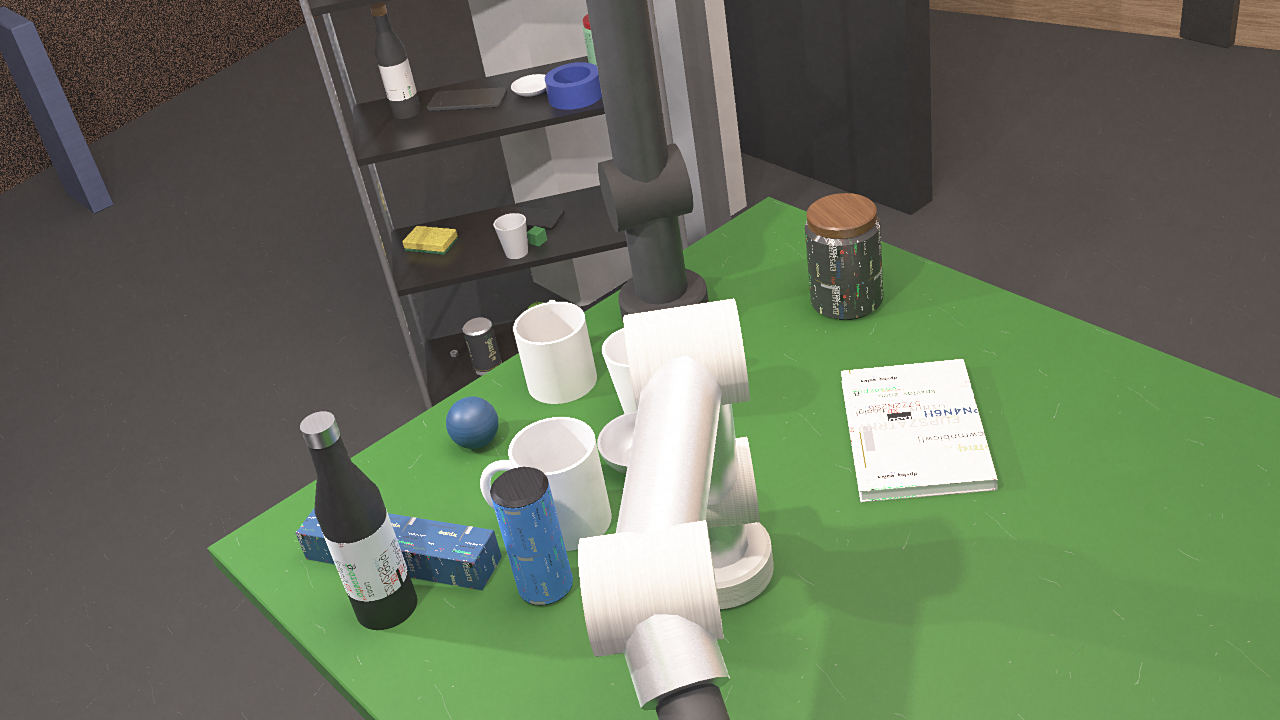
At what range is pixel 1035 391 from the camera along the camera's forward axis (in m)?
1.385

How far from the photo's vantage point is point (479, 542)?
49.95 inches

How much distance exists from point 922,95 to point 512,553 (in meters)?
2.253

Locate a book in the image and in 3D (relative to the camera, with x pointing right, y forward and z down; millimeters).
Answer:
[916,431], at (279, 1340, 72)

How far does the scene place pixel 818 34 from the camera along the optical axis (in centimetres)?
324.0

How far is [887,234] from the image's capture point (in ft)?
10.714

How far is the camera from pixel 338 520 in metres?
1.166

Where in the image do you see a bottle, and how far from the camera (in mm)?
(357,530), 1174 mm

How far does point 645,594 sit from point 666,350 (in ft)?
0.648

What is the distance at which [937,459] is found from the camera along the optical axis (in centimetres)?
130.3

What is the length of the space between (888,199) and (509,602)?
2.313m

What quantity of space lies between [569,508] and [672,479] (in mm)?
406

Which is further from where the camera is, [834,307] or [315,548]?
[834,307]

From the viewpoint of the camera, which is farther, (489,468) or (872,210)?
(872,210)

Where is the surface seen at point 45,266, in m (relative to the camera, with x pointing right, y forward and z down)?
(-1.690, 3.767, -0.266)

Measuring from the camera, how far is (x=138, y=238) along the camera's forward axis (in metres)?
3.820

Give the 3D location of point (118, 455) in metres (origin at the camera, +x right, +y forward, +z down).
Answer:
(-1.181, 3.000, 0.216)

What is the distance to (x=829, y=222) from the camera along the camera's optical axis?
146.9 cm

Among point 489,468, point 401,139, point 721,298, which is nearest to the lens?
point 489,468
